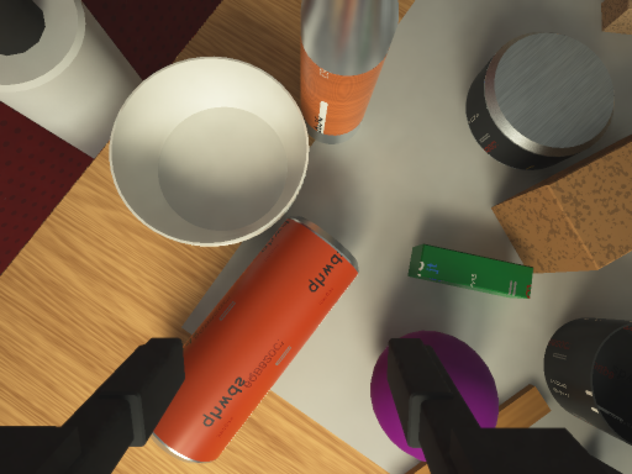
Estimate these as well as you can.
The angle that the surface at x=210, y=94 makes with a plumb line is 30°.
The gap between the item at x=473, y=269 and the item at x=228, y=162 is 8.2 cm.
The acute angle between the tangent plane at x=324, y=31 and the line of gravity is 18°.
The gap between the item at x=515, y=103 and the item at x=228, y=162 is 11.6 cm.
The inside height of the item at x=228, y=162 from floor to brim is 3.5 cm.
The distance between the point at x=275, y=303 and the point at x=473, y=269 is 12.3 cm.
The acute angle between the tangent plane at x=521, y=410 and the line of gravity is 90°.
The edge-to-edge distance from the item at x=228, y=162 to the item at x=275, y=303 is 0.3 cm.
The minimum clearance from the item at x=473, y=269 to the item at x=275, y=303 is 3.7 cm.
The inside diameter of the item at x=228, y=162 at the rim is 11.0 cm.
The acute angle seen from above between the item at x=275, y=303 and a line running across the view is 52°.
